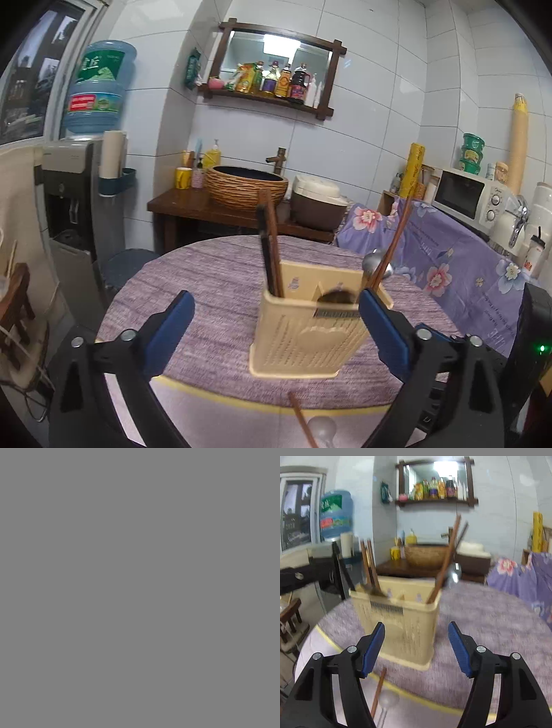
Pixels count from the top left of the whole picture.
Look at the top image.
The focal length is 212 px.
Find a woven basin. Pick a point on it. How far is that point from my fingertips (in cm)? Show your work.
Where the fingertips would meet: at (276, 286), depth ≈ 13.1 cm
Woven basin: at (247, 186), depth ≈ 79.0 cm
Forward = object depth - fingertip depth = 79.0 - 13.1 = 65.9 cm
Right of the fingertips ≈ -11.1 cm
Down from the fingertips ≈ -20.5 cm
Distance = √(forward² + right² + down²) = √(65.9² + (-11.1)² + (-20.5)²) = 69.9 cm
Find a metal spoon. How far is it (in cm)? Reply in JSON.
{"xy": [376, 264], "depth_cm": 24.7}
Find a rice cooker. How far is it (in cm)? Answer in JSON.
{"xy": [318, 204], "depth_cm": 78.1}
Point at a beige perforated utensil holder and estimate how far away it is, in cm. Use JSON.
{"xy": [303, 331], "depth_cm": 19.7}
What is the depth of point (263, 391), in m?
0.22
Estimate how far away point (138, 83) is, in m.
0.58
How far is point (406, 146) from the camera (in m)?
1.18
